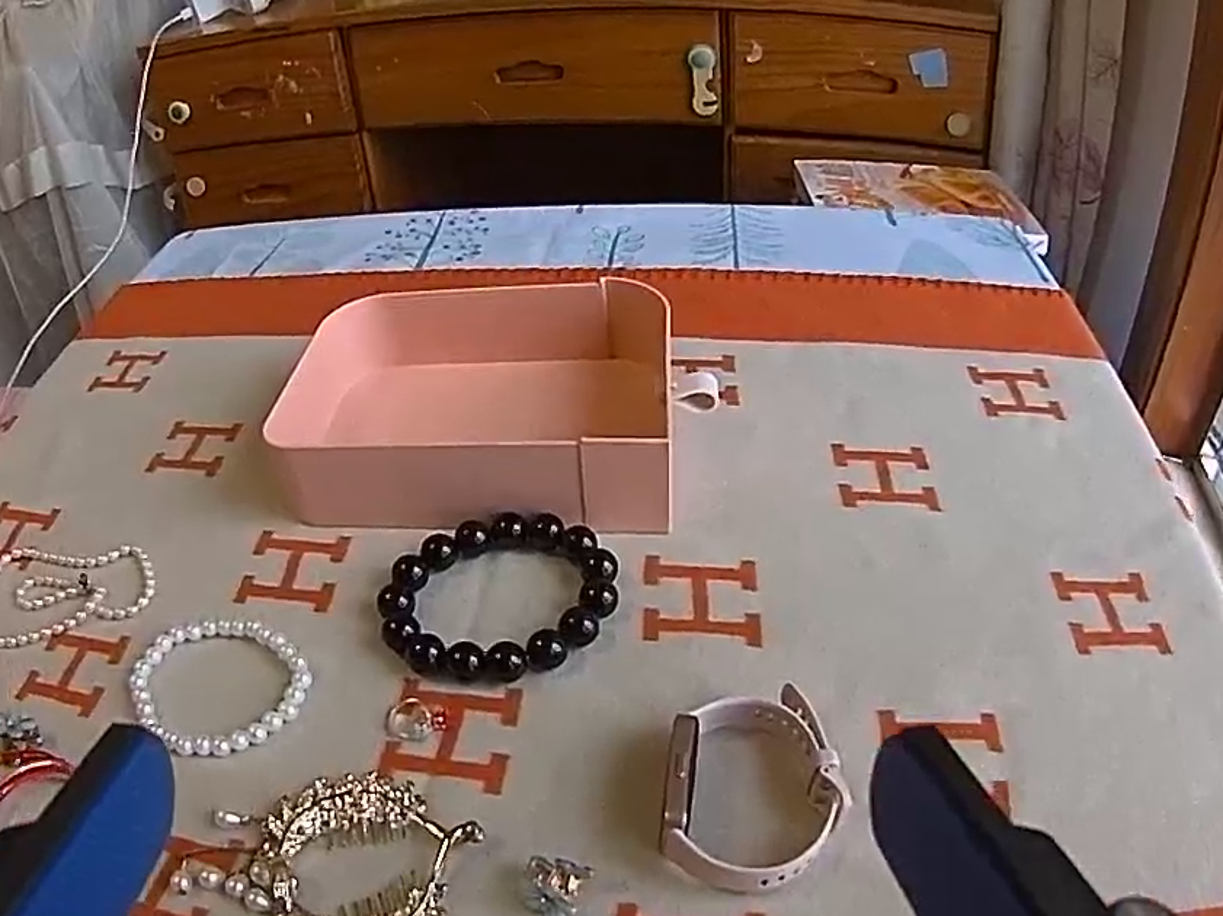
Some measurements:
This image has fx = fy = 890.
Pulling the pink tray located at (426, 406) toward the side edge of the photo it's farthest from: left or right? right
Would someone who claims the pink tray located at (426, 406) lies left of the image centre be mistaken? no
